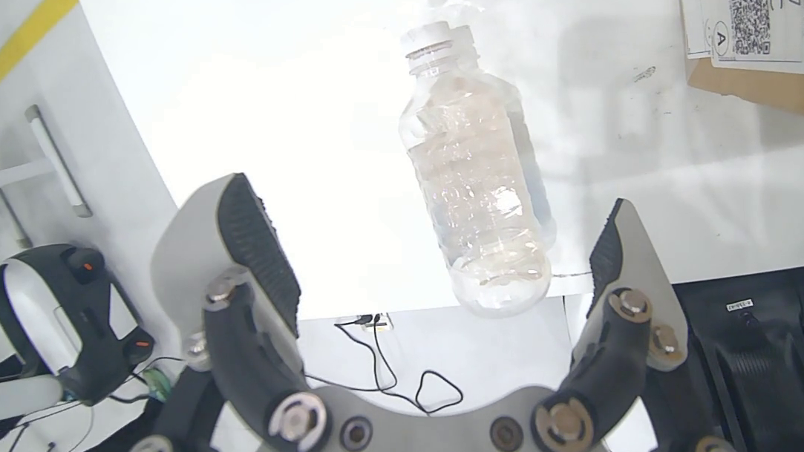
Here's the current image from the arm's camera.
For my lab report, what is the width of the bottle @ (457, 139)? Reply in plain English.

The bottle @ (457, 139): about 6.2 centimetres.

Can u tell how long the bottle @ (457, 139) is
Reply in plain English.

Somewhere around 17.8 centimetres.

